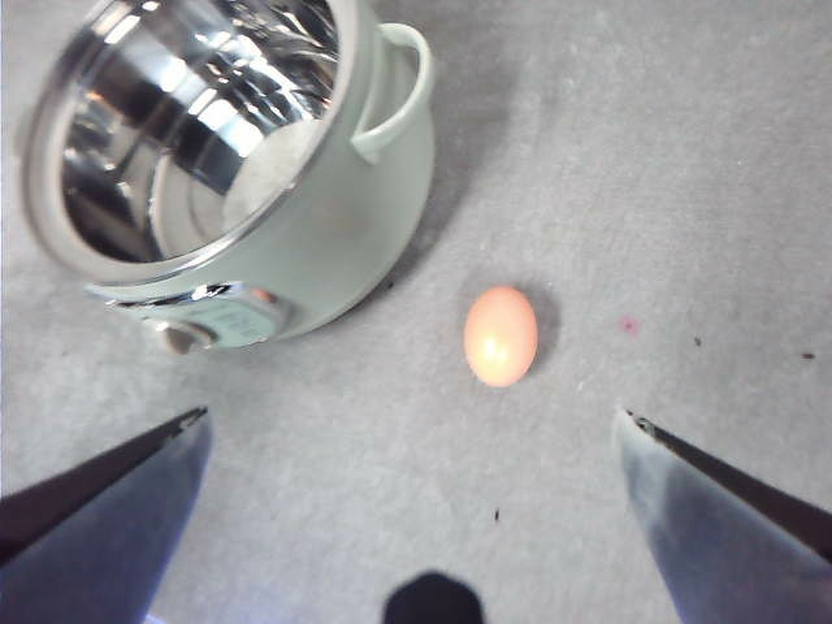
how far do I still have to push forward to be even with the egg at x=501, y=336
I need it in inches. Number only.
7.3
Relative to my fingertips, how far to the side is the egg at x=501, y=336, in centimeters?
right: 4.3
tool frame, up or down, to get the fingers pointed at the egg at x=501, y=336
down
